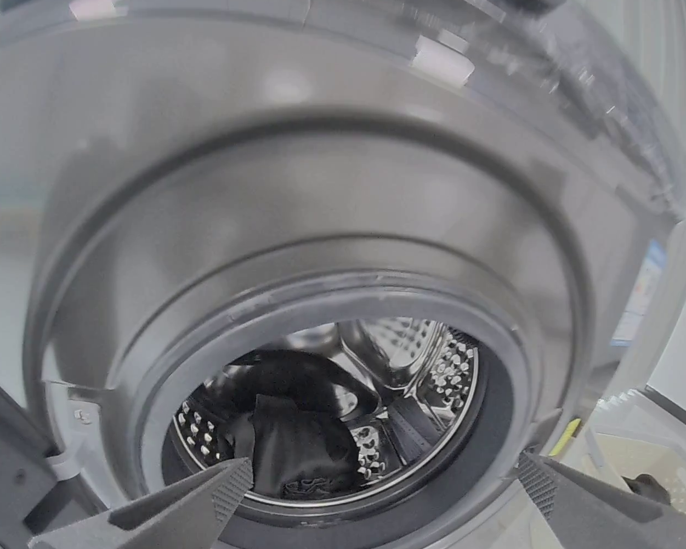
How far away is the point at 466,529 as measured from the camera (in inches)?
9.75

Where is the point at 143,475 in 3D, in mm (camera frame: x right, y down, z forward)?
(-135, 123, 137)

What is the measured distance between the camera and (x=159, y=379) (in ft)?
0.412

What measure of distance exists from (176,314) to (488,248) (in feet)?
0.533

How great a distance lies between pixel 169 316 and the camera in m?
0.122

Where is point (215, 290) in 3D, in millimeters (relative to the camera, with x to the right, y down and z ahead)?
(-57, 6, 124)

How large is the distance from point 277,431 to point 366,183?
39.3cm

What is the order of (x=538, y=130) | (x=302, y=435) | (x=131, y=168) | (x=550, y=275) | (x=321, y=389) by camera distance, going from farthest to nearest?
(x=321, y=389) > (x=302, y=435) > (x=550, y=275) > (x=538, y=130) > (x=131, y=168)

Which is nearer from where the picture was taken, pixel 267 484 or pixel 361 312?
pixel 361 312

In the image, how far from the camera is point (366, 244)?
0.438 ft

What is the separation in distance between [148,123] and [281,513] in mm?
365

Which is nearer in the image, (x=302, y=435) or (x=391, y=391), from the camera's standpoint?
(x=302, y=435)

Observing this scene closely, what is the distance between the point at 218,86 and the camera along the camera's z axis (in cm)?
9.3

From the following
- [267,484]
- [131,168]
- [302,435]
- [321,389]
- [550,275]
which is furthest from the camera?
[321,389]

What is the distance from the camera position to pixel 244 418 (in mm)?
400

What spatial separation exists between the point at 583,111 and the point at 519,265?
10.0 cm

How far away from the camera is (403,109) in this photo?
10.9cm

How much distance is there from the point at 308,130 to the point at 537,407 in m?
0.281

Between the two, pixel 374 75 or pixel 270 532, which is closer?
pixel 374 75

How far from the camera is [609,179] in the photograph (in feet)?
0.453

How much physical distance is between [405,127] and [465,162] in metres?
0.035

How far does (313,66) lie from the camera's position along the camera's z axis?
0.097m

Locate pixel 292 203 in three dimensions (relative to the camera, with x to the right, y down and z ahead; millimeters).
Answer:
(-21, -30, 119)
